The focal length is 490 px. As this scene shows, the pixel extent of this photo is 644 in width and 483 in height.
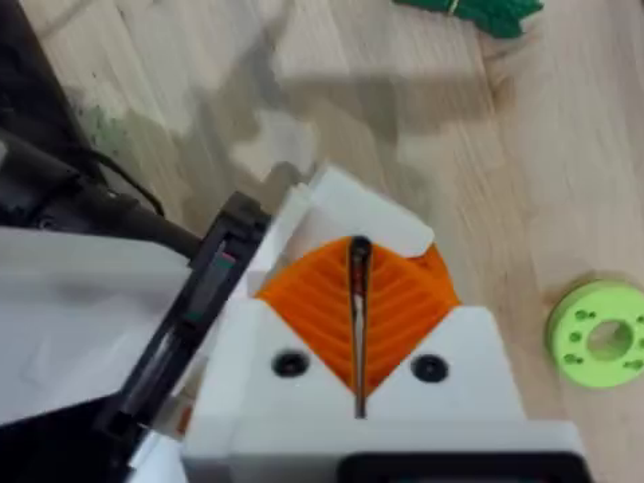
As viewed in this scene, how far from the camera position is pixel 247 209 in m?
0.204

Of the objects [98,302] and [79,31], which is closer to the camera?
[98,302]

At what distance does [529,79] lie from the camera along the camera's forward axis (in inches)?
13.54

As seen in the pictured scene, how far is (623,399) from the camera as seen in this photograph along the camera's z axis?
0.416 m

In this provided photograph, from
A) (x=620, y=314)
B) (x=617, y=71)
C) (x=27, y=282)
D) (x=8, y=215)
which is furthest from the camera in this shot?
(x=620, y=314)

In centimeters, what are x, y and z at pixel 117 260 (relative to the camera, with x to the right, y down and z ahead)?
(-6.6, 0.6, 16.4)

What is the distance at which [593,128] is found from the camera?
0.352 m

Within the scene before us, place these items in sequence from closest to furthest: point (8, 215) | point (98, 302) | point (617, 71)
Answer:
point (98, 302) < point (8, 215) < point (617, 71)

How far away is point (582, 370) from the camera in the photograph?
0.389 metres

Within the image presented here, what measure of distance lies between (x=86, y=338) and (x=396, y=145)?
0.259 m

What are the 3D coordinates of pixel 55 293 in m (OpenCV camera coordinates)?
(-0.074, 0.014, 0.142)

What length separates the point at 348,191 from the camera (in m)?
0.189

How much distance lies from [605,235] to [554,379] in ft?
0.430

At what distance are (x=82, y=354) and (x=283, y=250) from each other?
0.242ft

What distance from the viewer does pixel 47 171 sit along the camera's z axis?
19.1 centimetres

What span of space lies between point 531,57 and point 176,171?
270mm

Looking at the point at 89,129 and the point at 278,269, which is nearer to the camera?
the point at 278,269

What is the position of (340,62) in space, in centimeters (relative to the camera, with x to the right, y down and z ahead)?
(1.3, -12.7, 34.4)

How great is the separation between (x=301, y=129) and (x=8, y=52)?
0.195 m

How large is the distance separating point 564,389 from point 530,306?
8.7 cm

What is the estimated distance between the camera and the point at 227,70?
0.348m

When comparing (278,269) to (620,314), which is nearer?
(278,269)

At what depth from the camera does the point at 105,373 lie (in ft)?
0.574
